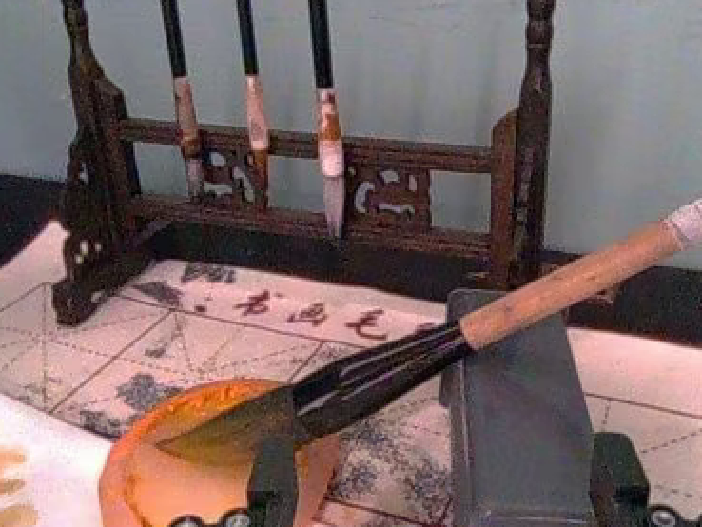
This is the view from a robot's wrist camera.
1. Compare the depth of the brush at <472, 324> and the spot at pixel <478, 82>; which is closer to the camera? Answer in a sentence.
Of the brush at <472, 324> and the spot at pixel <478, 82>, the lower depth value goes to the brush at <472, 324>.
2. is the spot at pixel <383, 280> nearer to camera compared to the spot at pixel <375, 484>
no
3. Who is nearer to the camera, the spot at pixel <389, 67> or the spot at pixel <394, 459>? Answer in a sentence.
From the camera's viewpoint, the closer of the spot at pixel <389, 67> and the spot at pixel <394, 459> is the spot at pixel <394, 459>.
